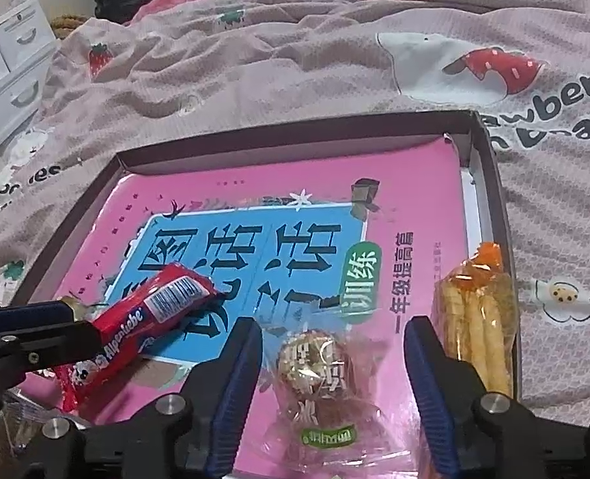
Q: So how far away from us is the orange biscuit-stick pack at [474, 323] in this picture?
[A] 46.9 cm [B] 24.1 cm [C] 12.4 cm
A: [C] 12.4 cm
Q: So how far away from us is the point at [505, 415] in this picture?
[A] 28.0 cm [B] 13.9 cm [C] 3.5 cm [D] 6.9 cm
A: [D] 6.9 cm
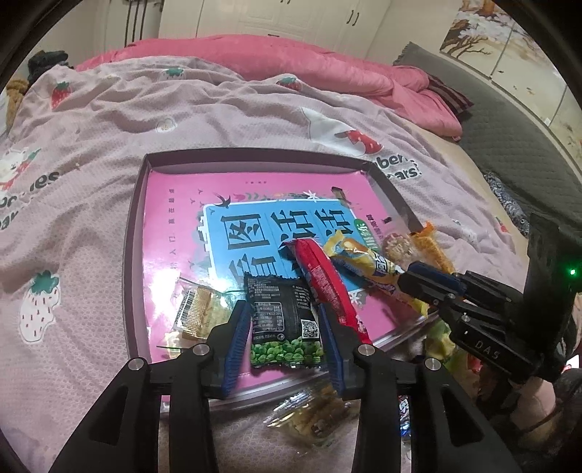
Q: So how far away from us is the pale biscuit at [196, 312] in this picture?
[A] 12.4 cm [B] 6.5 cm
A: [A] 12.4 cm
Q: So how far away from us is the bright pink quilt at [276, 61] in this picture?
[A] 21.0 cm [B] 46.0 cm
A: [B] 46.0 cm
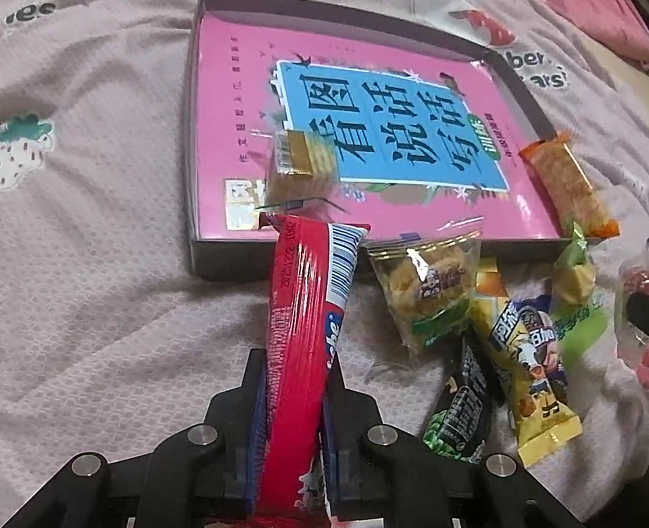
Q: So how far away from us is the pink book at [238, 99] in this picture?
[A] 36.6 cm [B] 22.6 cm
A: [B] 22.6 cm
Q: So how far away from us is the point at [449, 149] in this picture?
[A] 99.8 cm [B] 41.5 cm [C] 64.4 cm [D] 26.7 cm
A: [D] 26.7 cm
